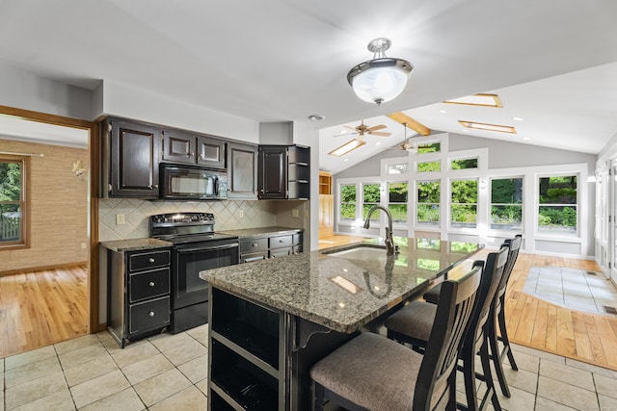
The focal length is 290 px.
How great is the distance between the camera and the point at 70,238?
546 centimetres

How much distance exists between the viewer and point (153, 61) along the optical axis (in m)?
2.23

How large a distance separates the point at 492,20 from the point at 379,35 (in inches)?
24.8

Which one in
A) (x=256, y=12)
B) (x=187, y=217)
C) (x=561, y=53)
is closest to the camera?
(x=256, y=12)

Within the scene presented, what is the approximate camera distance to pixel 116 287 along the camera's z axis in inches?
108

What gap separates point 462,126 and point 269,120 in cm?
511

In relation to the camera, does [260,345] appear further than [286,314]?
Yes

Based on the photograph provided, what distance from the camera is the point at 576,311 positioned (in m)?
3.42

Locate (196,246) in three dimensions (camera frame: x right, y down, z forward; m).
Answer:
(-1.14, 0.42, 2.93)

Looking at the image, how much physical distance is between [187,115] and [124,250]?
5.08ft

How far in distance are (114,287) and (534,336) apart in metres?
4.09

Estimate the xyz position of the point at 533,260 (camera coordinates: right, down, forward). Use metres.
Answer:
(4.89, 1.19, 6.28)

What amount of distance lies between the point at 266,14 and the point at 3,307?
14.7 ft

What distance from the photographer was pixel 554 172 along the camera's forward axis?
6.57 metres

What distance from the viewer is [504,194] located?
7363 mm

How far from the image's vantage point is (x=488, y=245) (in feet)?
24.7

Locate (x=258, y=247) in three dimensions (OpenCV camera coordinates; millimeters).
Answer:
(-606, 518, 3531)

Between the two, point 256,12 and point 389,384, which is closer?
point 389,384

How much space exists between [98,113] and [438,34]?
288 cm

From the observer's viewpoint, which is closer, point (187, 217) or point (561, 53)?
point (561, 53)

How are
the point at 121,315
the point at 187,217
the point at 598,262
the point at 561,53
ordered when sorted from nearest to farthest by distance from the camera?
1. the point at 561,53
2. the point at 121,315
3. the point at 187,217
4. the point at 598,262

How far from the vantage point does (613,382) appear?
209cm

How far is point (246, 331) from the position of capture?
1440 millimetres
